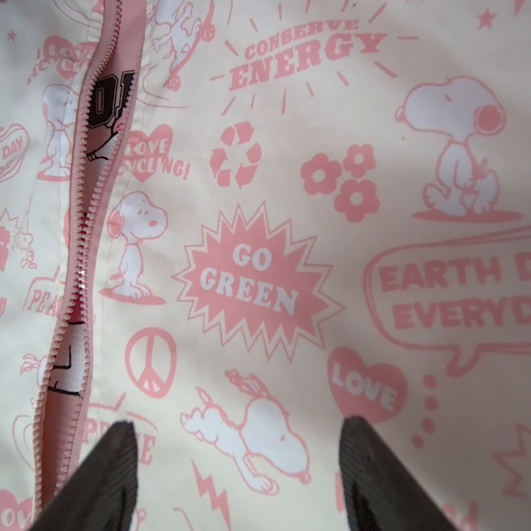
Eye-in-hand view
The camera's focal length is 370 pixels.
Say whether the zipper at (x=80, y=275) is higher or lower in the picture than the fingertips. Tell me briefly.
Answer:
In the picture, the zipper at (x=80, y=275) appears higher than the fingertips.
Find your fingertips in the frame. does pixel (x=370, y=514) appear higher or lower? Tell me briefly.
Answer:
In the frame, pixel (x=370, y=514) appears lower than the fingertips.
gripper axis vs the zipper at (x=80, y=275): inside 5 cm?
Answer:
No
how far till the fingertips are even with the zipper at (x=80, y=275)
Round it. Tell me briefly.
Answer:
About 11 cm.
